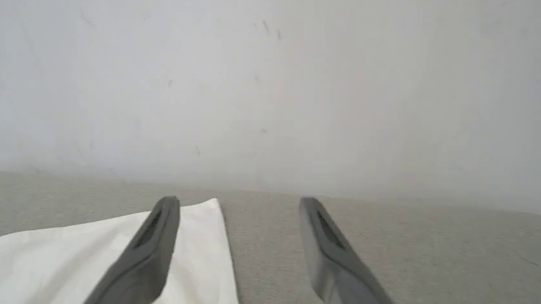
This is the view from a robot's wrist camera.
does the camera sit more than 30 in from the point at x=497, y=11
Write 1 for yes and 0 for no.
0

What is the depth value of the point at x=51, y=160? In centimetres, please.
Its depth is about 64.3 cm.

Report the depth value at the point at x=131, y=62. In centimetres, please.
Close to 50.5 cm.

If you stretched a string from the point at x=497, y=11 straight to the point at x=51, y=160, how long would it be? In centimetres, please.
I get 80.9 cm.

